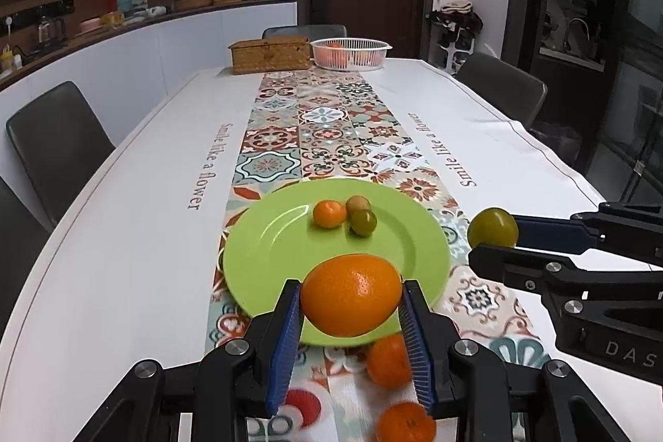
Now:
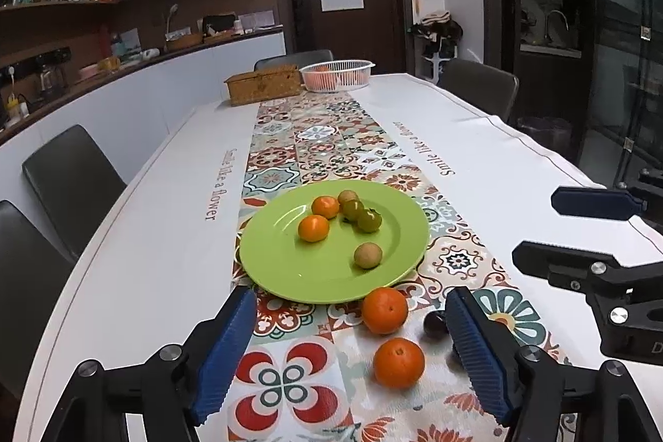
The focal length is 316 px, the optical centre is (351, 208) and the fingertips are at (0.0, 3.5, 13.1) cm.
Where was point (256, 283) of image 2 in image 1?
[238, 303]
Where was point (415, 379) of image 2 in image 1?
out of view
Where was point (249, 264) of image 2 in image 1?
[231, 276]
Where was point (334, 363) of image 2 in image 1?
[329, 417]
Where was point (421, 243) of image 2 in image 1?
[439, 273]
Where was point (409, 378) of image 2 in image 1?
out of view
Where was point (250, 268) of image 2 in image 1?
[232, 281]
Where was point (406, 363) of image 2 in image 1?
[414, 428]
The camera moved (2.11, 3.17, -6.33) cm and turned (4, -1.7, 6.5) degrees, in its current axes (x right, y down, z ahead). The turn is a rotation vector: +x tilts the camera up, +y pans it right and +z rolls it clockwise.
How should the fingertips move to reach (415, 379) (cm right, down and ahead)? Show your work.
In image 1: out of view, so can't triangulate
Estimated depth ≈ 20.5 cm
Right of the camera ≈ 4.7 cm
Down from the camera ≈ 12.6 cm
From the fingertips = (right, down, depth) - fingertips = (4.7, 12.6, 20.5) - (0.0, 3.5, 13.1) = (4.7, 9.1, 7.4) cm
Is that point where the fingertips would close? no
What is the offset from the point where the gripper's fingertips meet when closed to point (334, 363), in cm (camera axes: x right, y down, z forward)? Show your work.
In image 1: (329, 417)
Lens distortion: too large to triangulate
Estimated depth ≈ 23.9 cm
Right of the camera ≈ -1.4 cm
Down from the camera ≈ 12.9 cm
From the fingertips = (right, down, depth) - fingertips = (-1.4, 12.9, 23.9) - (0.0, 3.5, 13.1) = (-1.4, 9.4, 10.8) cm
Is that point where the fingertips would close? no
